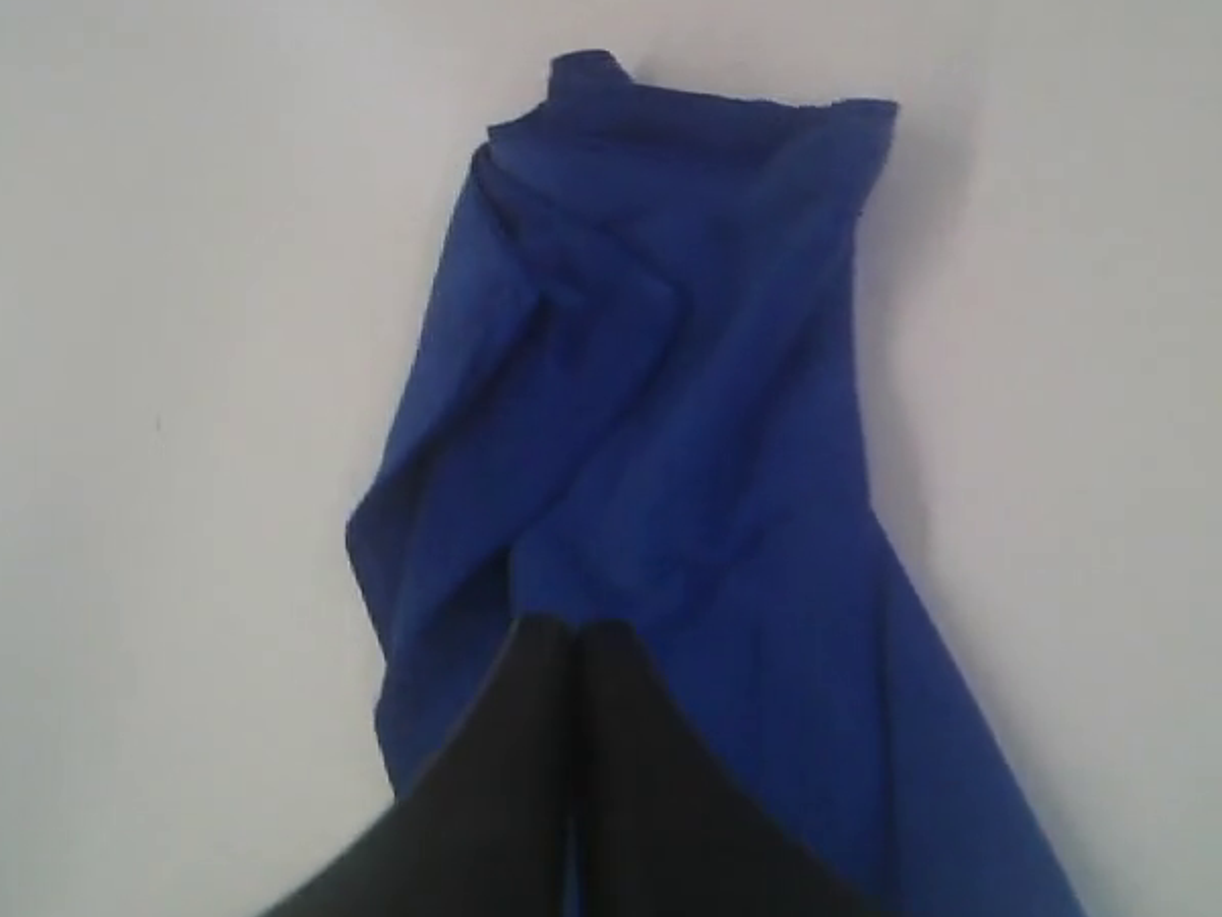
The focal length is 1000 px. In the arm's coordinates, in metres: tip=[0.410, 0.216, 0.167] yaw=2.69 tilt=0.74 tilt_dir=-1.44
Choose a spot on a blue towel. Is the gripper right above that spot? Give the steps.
Blue towel: pixel (627, 430)
Spot straight below the gripper: (821, 691)
Gap right in the picture ≈ -0.050 m
Gap up in the picture ≈ 0.071 m
Picture right, in the arm's axes = (cos(yaw), sin(yaw)) = (cos(2.69), sin(2.69)) = (-0.900, 0.436)
Picture up, in the arm's axes = (-sin(yaw), cos(yaw)) = (-0.436, -0.900)
Move = gap right × picture right + gap up × picture up = -0.050 × (-0.900, 0.436) + 0.071 × (-0.436, -0.900) = (0.014, -0.086) m
Goal = tip + move = (0.410, 0.216) + (0.014, -0.086) = (0.424, 0.130) m
Distance to move = √(0.014² + (-0.086)²) = 0.087 m
Lined up (within 0.02 m)? 0.087 ≥ 0.02, so no
